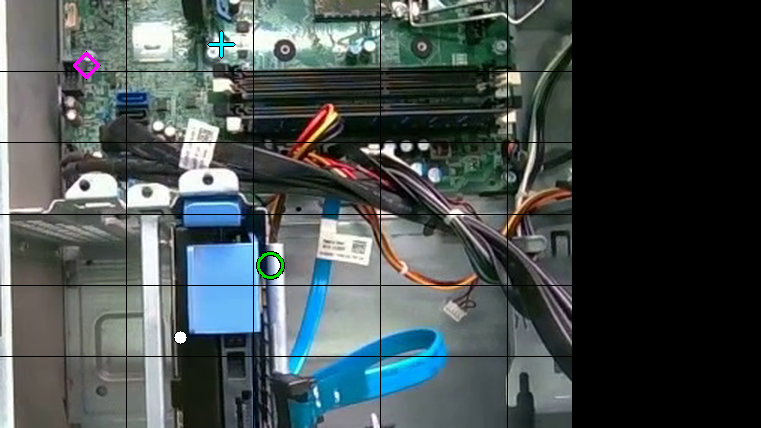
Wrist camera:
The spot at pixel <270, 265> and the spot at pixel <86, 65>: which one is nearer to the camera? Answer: the spot at pixel <270, 265>
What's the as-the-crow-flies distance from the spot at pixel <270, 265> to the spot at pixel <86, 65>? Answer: 19 centimetres
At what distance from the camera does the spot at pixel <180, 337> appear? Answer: 17 centimetres
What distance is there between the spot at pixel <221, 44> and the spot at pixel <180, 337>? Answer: 20 centimetres
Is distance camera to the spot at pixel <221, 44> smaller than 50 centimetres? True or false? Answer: true
